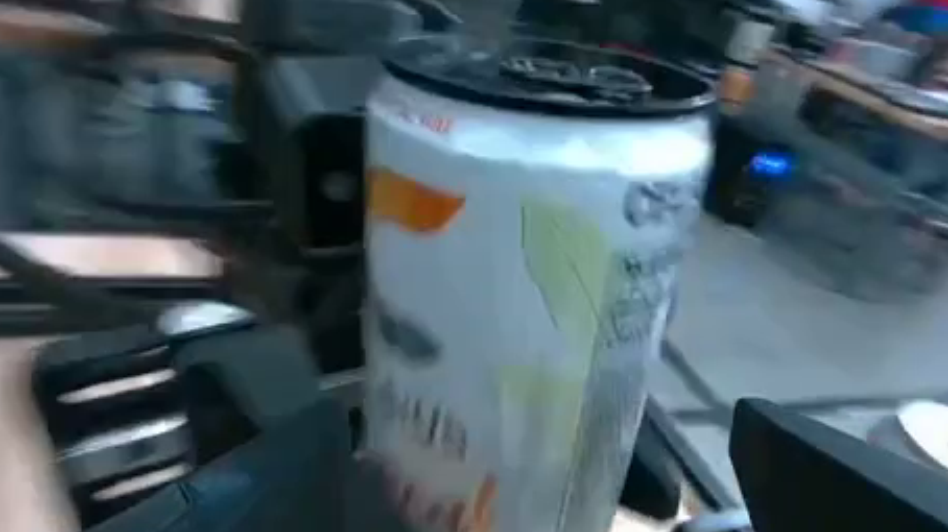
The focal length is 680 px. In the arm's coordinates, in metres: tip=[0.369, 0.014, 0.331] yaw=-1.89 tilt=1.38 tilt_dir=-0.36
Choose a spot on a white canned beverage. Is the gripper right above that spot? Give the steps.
White canned beverage: pixel (537, 149)
Going straight down, the gripper lands at: (561, 431)
Offset right in the image ≈ -0.014 m
Offset up in the image ≈ 0.004 m
Image right, in the arm's axes = (cos(yaw), sin(yaw)) = (cos(-1.89), sin(-1.89)) = (-0.314, -0.949)
Image up, in the arm's axes = (-sin(yaw), cos(yaw)) = (0.949, -0.314)
Move = offset right × image right + offset up × image up = -0.014 × (-0.314, -0.949) + 0.004 × (0.949, -0.314) = (0.008, 0.012) m
Target = tip + move = (0.369, 0.014) + (0.008, 0.012) = (0.377, 0.026) m
Length of the move = √(0.008² + 0.012²) = 0.014 m
Lined up (within 0.02 m)? 0.014 < 0.02, so yes
